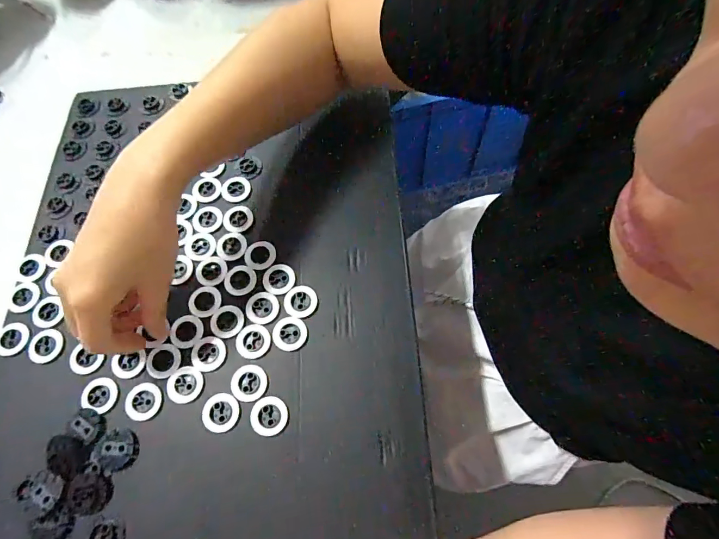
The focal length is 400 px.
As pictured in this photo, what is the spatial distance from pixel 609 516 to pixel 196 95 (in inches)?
16.48

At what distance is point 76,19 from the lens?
50.8 centimetres

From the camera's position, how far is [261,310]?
342mm

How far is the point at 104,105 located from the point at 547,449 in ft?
2.084

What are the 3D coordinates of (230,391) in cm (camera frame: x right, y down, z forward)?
(-10.3, 9.8, 31.8)

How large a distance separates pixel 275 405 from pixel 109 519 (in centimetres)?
13.7

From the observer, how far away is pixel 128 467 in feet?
0.981

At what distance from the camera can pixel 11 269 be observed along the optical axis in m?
0.368

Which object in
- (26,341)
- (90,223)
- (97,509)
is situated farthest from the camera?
(26,341)

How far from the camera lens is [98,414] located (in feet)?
1.028

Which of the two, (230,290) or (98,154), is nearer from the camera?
(230,290)

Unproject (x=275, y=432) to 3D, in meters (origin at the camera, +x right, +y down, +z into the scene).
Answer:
(-0.064, 0.125, 0.304)

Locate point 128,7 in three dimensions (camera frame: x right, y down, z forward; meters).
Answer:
(-0.301, -0.342, 0.518)

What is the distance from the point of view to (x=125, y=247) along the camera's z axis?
26.4cm

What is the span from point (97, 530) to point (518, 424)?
413 millimetres

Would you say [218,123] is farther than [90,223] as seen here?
Yes

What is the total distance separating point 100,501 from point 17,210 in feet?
0.955

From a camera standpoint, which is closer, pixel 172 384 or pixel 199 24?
pixel 172 384

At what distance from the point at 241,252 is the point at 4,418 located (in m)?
0.226

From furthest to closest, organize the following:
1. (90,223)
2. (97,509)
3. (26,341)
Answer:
(26,341), (97,509), (90,223)

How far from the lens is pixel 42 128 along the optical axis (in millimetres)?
438

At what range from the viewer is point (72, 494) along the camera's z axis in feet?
0.944

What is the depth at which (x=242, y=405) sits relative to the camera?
0.313 m
